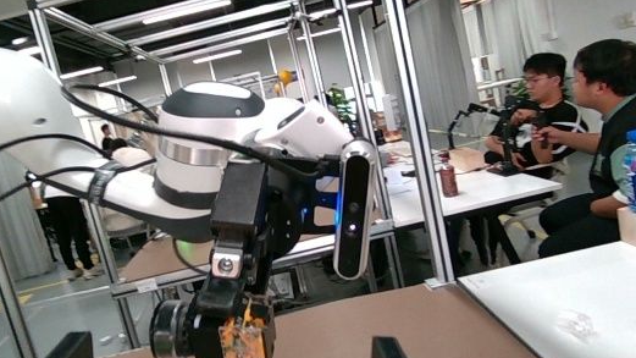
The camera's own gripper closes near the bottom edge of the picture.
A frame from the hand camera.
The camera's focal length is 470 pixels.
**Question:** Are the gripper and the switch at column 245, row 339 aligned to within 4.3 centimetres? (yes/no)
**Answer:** No.

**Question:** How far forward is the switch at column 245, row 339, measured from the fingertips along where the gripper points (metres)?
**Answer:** Roughly 0.21 metres.

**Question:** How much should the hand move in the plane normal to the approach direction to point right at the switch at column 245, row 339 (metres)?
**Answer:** Left 0.01 metres, down 0.10 metres.

